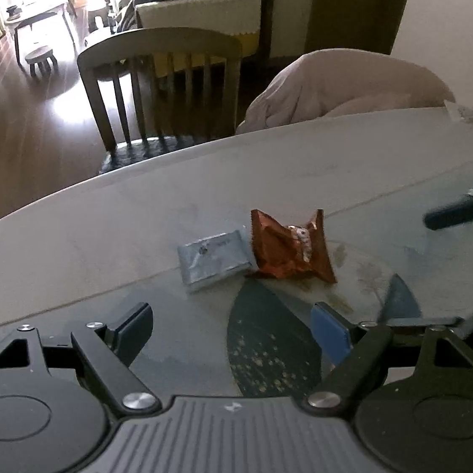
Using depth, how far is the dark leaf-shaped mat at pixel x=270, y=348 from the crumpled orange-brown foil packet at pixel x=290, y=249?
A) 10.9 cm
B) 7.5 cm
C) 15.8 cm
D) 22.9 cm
A
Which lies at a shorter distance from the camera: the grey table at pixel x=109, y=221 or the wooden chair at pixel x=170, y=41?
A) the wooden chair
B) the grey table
B
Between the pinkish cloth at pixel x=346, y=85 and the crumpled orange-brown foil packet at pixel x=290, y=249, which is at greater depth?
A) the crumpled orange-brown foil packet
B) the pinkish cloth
B
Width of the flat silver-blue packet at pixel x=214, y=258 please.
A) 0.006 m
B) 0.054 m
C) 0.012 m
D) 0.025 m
B
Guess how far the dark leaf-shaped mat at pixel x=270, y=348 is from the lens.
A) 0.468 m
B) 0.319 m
B
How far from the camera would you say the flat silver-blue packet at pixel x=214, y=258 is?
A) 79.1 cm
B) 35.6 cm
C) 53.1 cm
B
